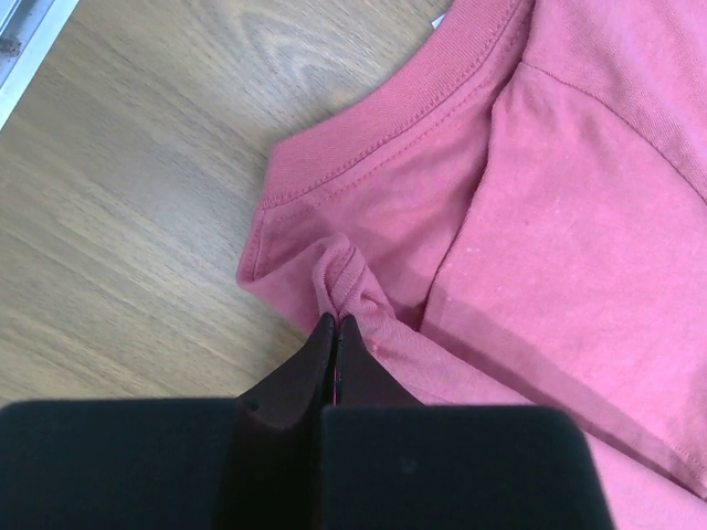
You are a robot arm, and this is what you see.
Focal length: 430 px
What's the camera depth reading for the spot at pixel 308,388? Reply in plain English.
Estimated at 84 millimetres.
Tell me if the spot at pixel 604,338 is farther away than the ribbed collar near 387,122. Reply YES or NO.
YES
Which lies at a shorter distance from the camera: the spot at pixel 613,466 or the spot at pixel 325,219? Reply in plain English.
The spot at pixel 325,219.
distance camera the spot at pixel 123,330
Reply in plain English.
I'd say 194 millimetres.
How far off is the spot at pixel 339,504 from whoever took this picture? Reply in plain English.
Depth: 29 millimetres.
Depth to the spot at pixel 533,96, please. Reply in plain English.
It's 170 millimetres away.
